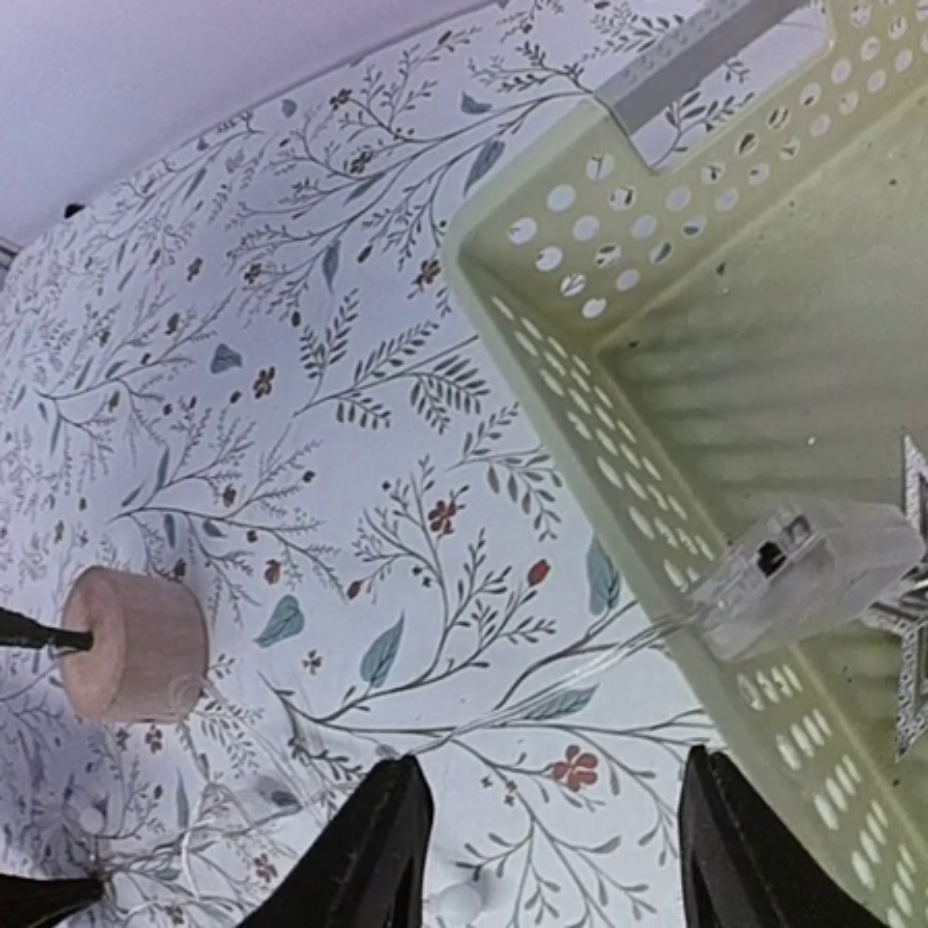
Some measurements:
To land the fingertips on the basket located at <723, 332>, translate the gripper 6.2 cm right, 1.6 cm up and 16.4 cm forward.
